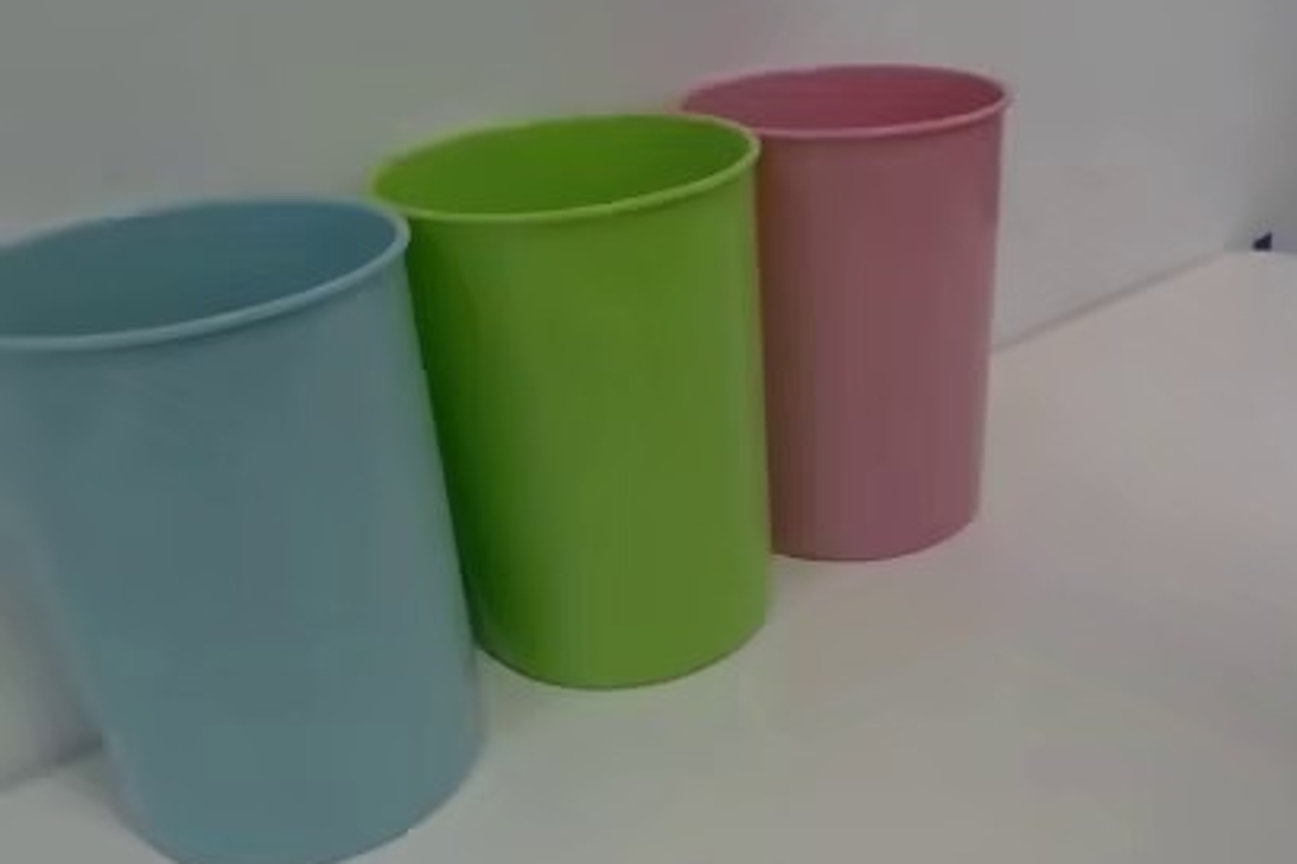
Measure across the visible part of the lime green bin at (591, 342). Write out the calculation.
True span: about 26.6 cm
Edges: (564, 120), (580, 685)
Span in the image = sqrt((580 - 564)^2 + (685 - 120)^2) = 565 px
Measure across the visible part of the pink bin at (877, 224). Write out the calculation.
True span: about 26.6 cm
Edges: (846, 68), (846, 559)
Span in the image = 559 - 68 = 491 px
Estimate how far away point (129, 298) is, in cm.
49.6
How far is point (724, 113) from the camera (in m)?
0.65
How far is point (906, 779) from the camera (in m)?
0.52
